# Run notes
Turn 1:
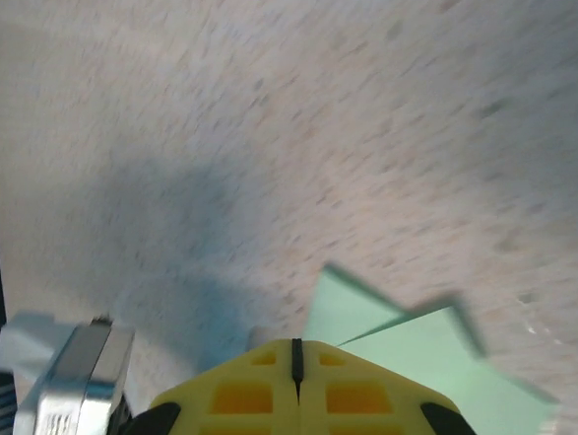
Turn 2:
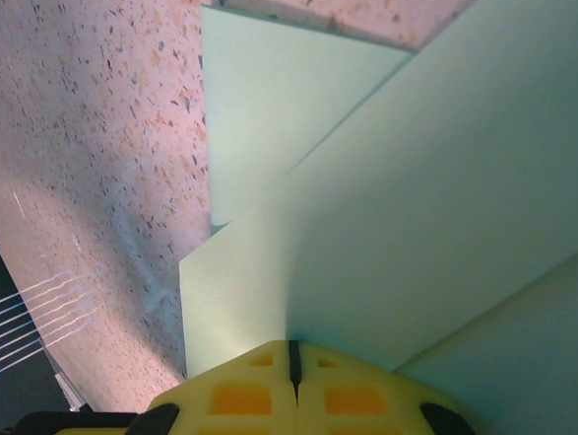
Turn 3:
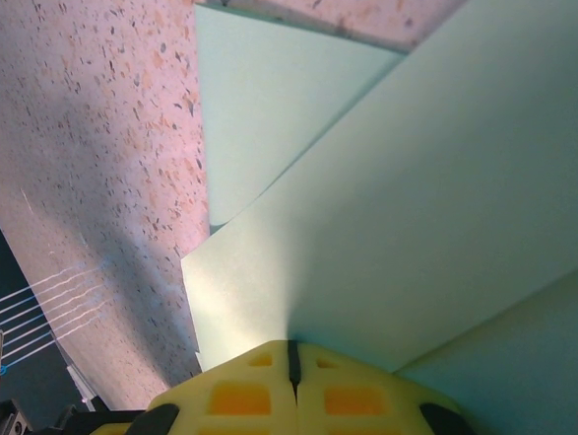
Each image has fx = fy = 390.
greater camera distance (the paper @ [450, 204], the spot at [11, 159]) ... The spot at [11, 159]
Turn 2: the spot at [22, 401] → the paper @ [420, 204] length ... 32 inches
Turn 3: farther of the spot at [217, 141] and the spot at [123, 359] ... The spot at [123, 359]
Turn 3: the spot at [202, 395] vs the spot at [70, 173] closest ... The spot at [202, 395]
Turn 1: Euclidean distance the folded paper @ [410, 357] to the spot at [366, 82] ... 4 inches
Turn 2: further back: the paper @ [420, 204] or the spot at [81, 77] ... The spot at [81, 77]
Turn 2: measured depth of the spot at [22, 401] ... 25 inches
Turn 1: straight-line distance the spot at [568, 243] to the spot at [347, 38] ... 4 inches
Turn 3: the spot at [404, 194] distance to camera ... 2 inches
